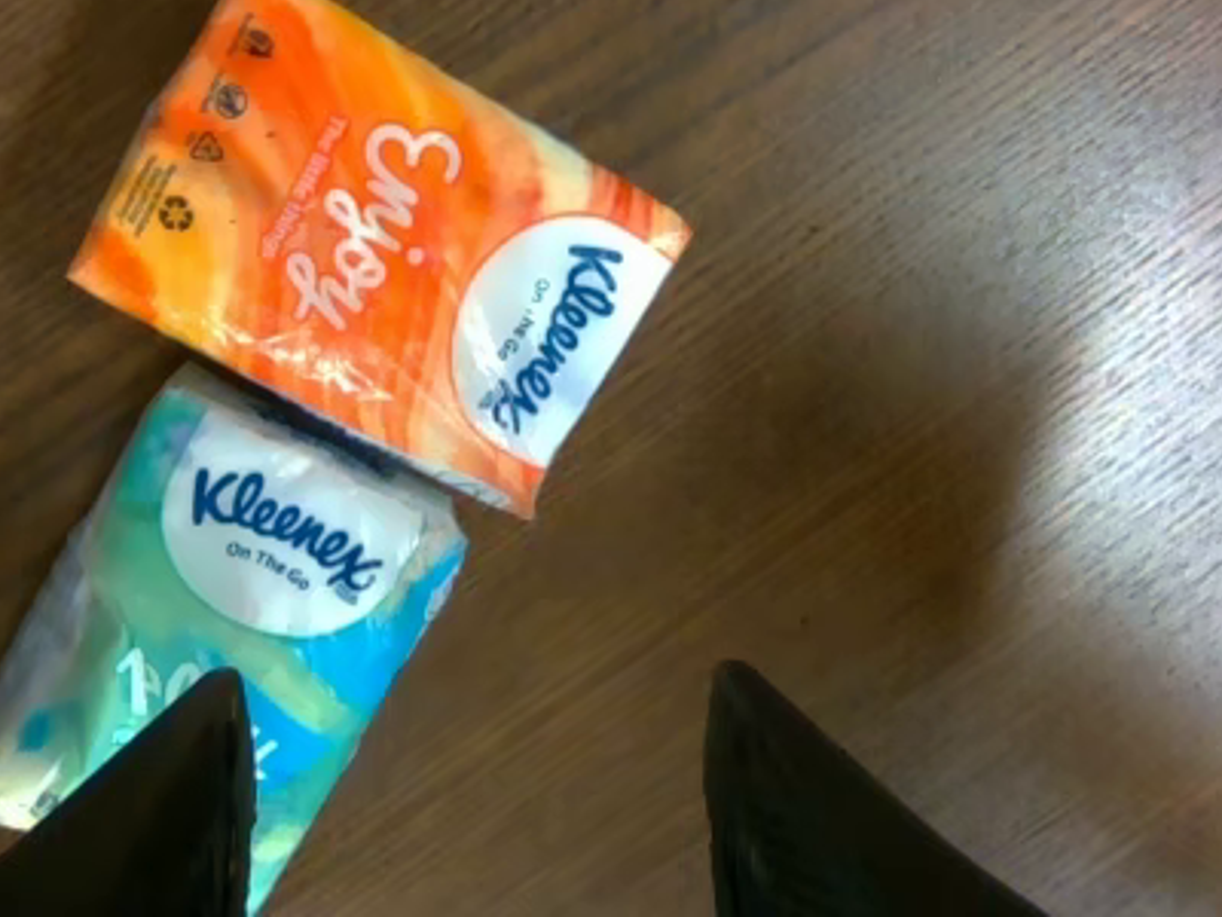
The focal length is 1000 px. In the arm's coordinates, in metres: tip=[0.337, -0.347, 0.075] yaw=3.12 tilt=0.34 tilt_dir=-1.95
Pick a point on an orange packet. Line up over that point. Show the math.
Orange packet: at (349, 230)
Going straight down, the gripper lands at: (433, 538)
Offset right in the picture: about -0.012 m
Offset up in the picture: about 0.046 m
Picture right, in the arm's axes = (cos(yaw), sin(yaw)) = (cos(3.12), sin(3.12)) = (-1.000, 0.022)
Picture up, in the arm's axes = (-sin(yaw), cos(yaw)) = (-0.022, -1.000)
Move = offset right * picture right + offset up * picture up = -0.012 * (-1.000, 0.022) + 0.046 * (-0.022, -1.000) = (0.011, -0.046) m
Target = tip + move = (0.337, -0.347) + (0.011, -0.046) = (0.348, -0.393) m
Length of the move = sqrt(0.011^2 + (-0.046)^2) = 0.047 m
Already lined up (within 0.02 m)? 0.047 >= 0.02, so no
